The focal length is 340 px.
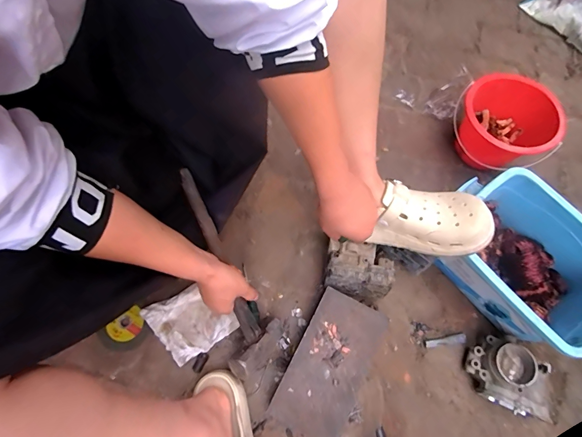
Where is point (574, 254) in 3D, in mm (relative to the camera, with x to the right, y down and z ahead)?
(478, 60, 589)

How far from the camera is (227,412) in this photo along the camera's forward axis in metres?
0.542

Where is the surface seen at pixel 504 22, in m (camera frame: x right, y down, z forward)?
(0.572, -0.523, 0.931)

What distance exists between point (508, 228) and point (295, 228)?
41.0 cm

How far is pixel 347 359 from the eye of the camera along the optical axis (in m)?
0.566

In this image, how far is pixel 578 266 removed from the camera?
0.596 meters

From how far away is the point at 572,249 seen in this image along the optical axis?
587mm

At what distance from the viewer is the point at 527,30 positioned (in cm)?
91.2

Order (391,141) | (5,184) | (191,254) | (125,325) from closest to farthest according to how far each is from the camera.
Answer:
(5,184) → (191,254) → (125,325) → (391,141)

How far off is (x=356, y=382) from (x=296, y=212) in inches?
13.19

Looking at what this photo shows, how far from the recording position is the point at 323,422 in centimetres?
53.3

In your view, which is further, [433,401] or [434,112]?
[434,112]

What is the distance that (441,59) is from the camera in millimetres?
861

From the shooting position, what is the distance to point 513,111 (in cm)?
71.6

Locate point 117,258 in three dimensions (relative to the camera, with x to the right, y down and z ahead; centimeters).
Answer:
(-19.5, 4.5, 38.5)

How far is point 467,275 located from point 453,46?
62.0 centimetres

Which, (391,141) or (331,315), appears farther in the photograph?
(391,141)

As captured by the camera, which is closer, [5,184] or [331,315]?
[5,184]

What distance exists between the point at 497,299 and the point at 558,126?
35.8 centimetres

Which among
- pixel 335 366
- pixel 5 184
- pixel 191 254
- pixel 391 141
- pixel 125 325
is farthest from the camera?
pixel 391 141

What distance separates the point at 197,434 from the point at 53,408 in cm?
22.9

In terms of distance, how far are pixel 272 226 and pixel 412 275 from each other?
28.8 centimetres

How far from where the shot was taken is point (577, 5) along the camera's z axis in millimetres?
861
